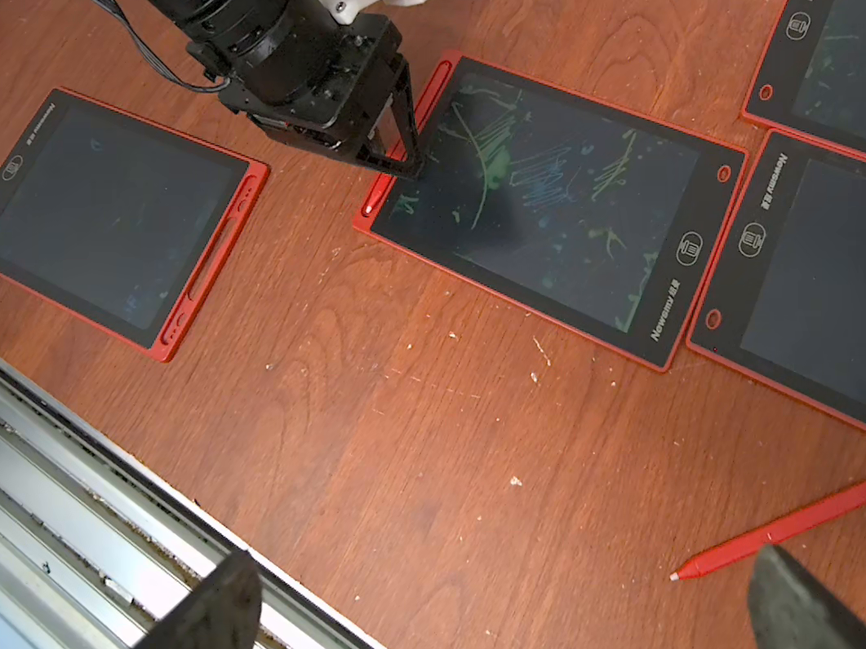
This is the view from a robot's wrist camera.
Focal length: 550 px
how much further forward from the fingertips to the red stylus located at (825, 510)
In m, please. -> roughly 0.139 m
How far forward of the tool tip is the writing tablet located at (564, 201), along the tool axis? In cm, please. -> roughly 26.7 cm
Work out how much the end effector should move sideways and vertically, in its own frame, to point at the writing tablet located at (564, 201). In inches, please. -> 1.1 in to the right / 1.2 in down
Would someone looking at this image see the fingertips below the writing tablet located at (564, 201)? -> yes
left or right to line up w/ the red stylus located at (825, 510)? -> right
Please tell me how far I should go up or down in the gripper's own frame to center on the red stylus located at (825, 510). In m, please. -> 0.139 m down
